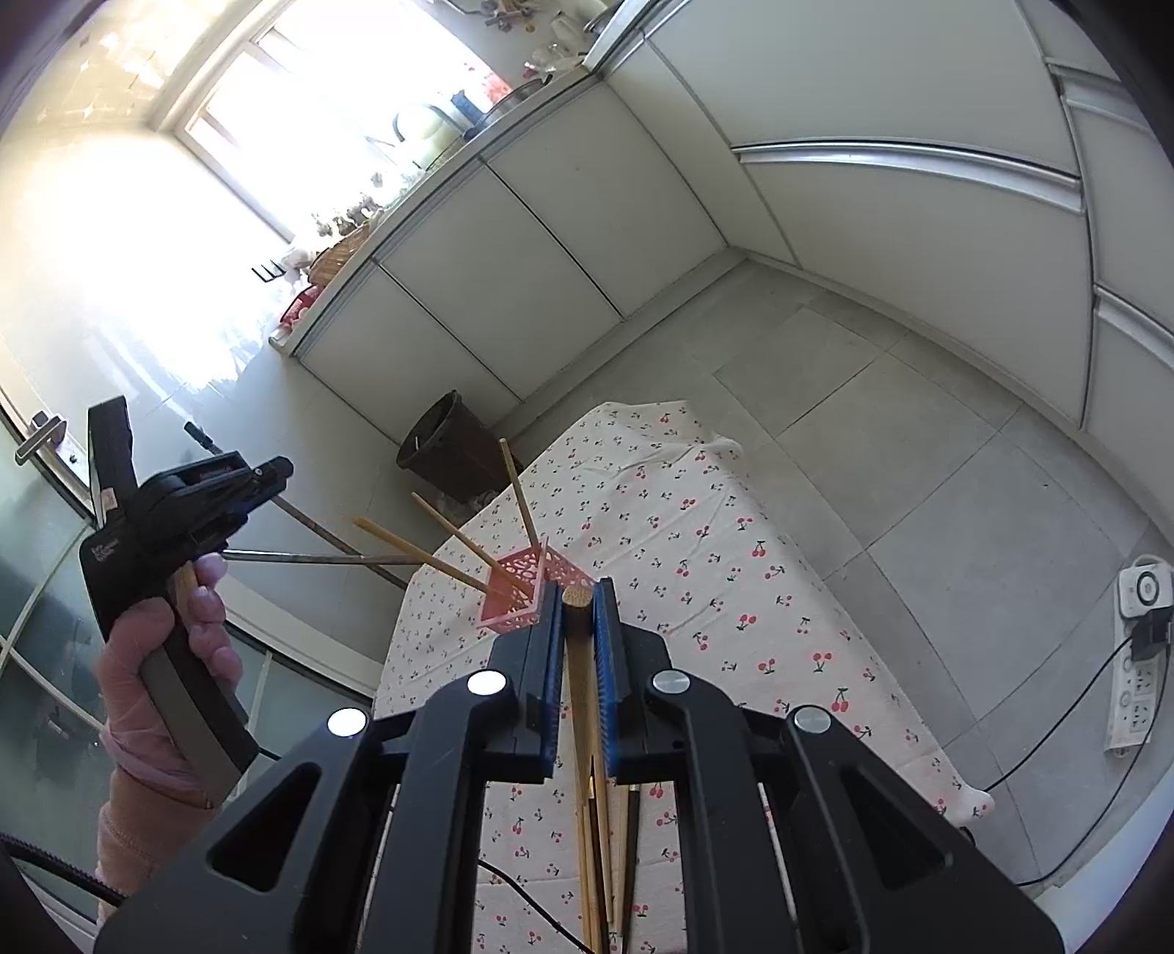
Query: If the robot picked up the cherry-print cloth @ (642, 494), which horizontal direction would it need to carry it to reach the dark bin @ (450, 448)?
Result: left
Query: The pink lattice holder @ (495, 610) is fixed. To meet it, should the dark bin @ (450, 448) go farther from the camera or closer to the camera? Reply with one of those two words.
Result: closer
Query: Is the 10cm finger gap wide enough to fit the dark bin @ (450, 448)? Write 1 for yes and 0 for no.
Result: 0
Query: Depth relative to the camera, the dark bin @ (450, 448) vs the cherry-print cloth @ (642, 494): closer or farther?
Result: farther
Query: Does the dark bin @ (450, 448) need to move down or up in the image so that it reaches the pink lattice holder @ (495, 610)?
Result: down
